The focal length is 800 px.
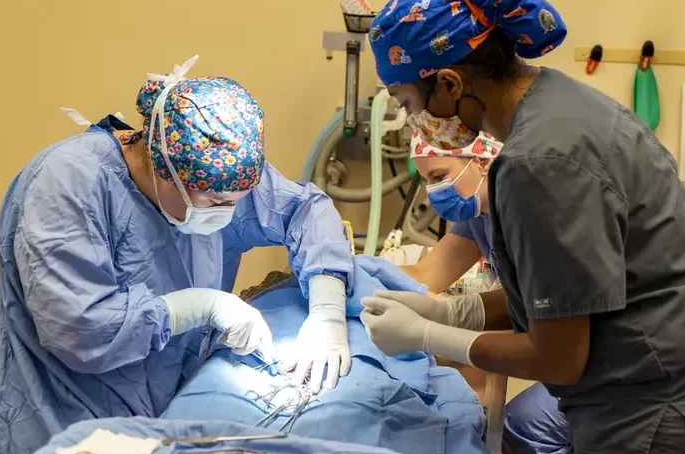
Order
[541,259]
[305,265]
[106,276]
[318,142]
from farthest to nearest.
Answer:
[318,142], [305,265], [106,276], [541,259]

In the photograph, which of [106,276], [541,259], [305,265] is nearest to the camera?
[541,259]

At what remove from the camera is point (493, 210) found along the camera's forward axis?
124cm

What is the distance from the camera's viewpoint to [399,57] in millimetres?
1325

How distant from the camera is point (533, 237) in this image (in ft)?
3.80

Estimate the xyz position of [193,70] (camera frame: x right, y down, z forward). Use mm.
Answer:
(-572, -601, 3093)

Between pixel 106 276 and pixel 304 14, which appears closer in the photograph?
pixel 106 276

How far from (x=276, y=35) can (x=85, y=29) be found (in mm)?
728

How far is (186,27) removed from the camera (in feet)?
10.0

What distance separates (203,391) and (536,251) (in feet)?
2.55

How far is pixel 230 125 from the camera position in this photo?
5.25 feet

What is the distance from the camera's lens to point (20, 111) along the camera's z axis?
10.4 feet

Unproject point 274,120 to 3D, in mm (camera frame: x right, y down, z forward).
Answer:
(-265, -415, 3133)

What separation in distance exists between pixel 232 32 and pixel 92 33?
0.54 m

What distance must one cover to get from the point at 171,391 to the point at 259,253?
1.61m

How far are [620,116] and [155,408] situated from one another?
1.07 m

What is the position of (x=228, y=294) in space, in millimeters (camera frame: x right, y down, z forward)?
(-251, 149, 1769)

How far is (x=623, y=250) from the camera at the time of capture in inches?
47.4

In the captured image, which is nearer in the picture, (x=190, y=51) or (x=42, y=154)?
(x=42, y=154)

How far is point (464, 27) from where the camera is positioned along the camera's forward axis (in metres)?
1.26

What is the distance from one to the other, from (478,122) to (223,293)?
0.72 meters

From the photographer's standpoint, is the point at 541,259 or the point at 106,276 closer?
the point at 541,259

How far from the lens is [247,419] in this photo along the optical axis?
153 cm
